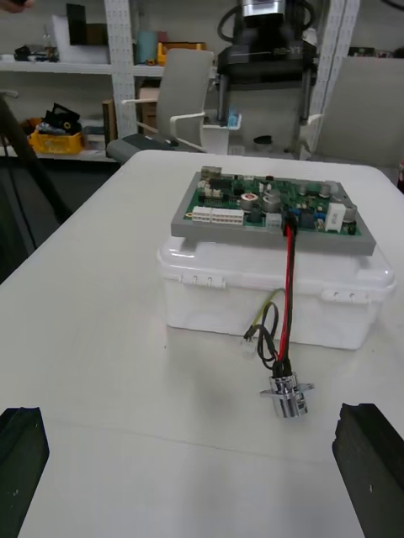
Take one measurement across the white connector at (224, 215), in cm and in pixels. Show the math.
Actual size ≈ 3.2 cm
Edges: (211, 215), (243, 217)
Apparent size = sqrt((243 - 211)^2 + (217 - 215)^2) = 32 px
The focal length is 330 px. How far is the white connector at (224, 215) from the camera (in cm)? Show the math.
Depth = focal length * actual size / apparent size = 330 * 3.2 / 32 = 33.0 cm
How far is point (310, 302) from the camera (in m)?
0.353
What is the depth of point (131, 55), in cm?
224.0
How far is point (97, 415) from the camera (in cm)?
31.6
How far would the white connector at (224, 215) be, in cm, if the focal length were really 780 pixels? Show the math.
Depth = focal length * actual size / apparent size = 780 * 3.2 / 32 = 78.0 cm
